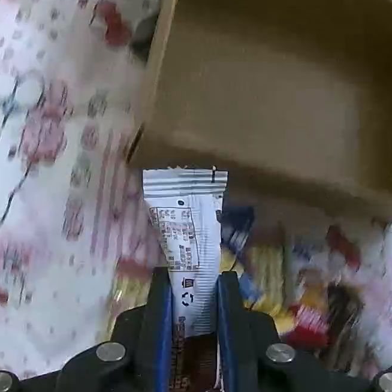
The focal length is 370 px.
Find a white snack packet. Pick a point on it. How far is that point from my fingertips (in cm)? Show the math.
Where the fingertips would meet: pixel (192, 284), depth ≈ 13.1 cm
White snack packet: pixel (187, 234), depth ≈ 11.9 cm
Forward = object depth - fingertip depth = 11.9 - 13.1 = -1.2 cm
Right of the fingertips ≈ -0.2 cm
Down from the fingertips ≈ -2.0 cm
Distance = √(forward² + right² + down²) = √((-1.2)² + (-0.2)² + (-2.0)²) = 2.3 cm
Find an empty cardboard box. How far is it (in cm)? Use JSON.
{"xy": [310, 55], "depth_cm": 34.8}
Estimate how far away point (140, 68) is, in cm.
32.4
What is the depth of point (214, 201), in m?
0.125
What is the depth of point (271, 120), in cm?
32.2
